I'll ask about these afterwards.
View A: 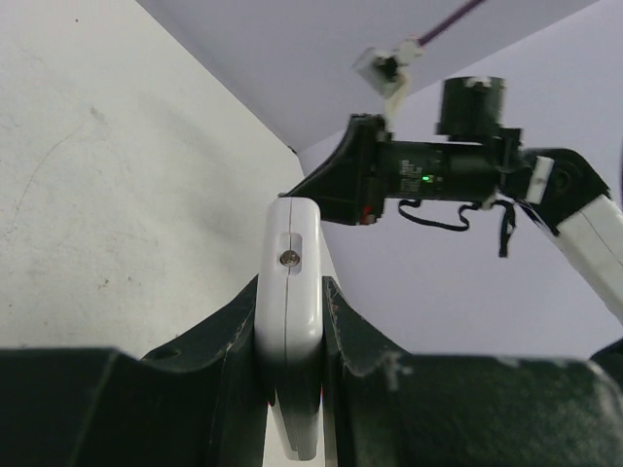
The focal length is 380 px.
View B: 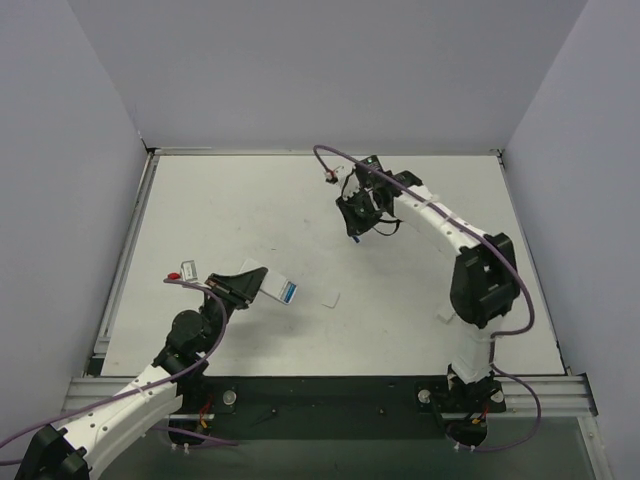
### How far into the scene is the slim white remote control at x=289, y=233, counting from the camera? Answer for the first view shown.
It's roughly 4.2 in from the lens.

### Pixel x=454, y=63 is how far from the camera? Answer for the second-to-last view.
Depth: 34.6 in.

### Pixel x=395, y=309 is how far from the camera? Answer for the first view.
About 33.1 in.

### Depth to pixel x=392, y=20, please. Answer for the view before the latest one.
Looks like 28.8 in.

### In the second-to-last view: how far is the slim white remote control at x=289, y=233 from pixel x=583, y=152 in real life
I get 34.6 in.

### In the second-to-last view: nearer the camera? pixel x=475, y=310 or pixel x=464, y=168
Pixel x=464, y=168, I think.

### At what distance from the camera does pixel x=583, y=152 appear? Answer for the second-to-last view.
Approximately 30.0 in.

